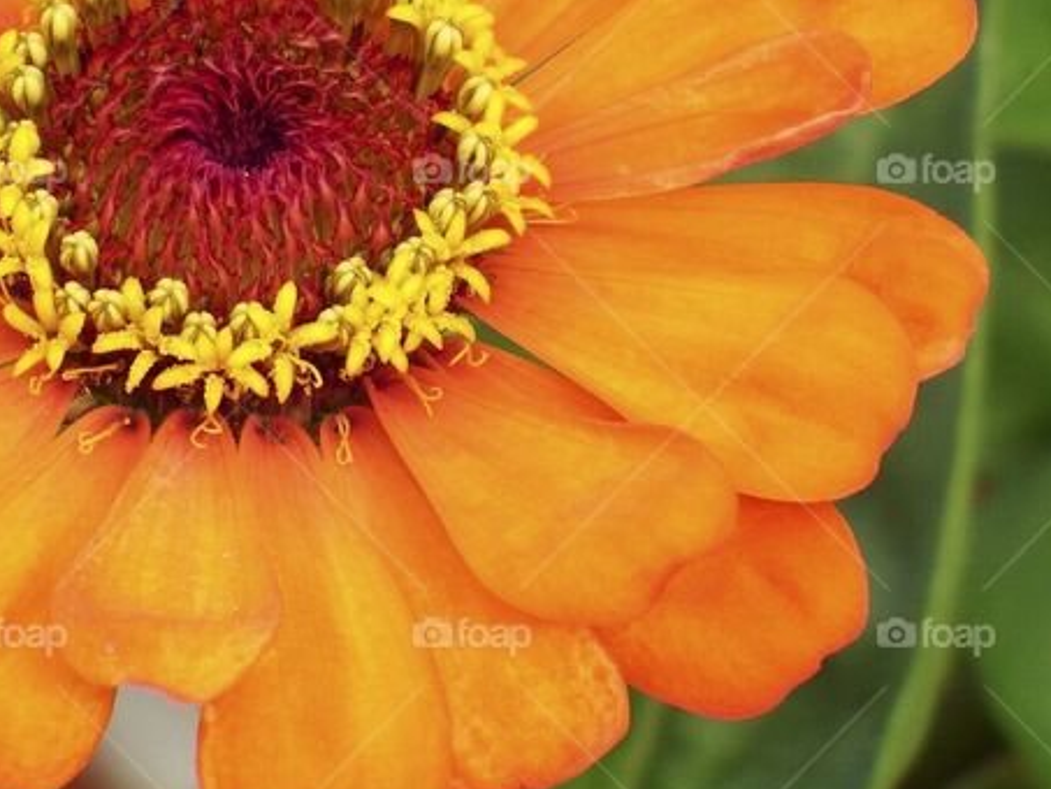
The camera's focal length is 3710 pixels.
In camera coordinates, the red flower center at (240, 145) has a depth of 6.9 inches.
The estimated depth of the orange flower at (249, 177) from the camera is 6.9 inches.
